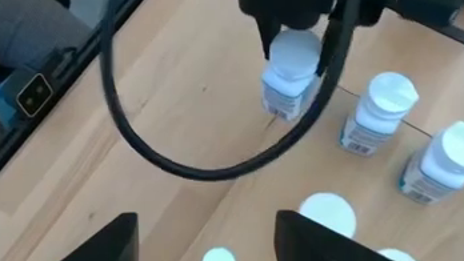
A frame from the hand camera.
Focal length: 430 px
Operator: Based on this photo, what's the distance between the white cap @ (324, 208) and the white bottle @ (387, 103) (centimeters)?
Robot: 10.2 cm
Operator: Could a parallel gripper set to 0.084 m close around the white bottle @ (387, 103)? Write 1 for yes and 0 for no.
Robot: 1
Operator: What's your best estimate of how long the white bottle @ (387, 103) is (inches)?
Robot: 3.4 in
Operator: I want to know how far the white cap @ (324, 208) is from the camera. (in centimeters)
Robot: 34.6 cm
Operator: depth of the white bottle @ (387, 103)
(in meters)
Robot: 0.354 m
